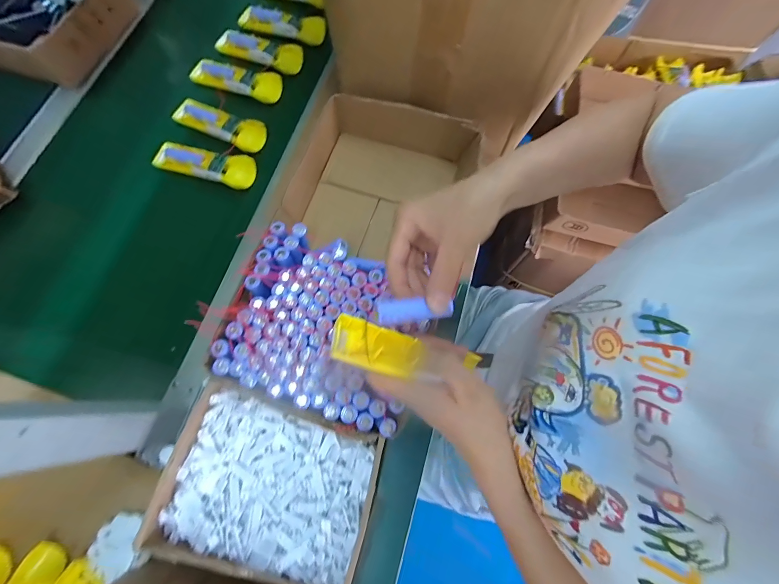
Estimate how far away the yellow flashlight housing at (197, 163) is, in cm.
53.2
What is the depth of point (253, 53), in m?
0.58
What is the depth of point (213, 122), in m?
0.55
